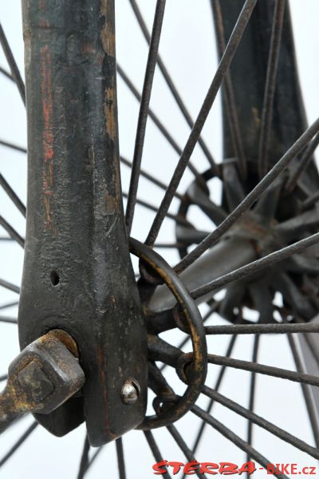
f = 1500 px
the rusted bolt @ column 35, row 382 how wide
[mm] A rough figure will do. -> 13 millimeters.
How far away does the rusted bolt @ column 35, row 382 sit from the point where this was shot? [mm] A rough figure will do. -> 527 millimeters.
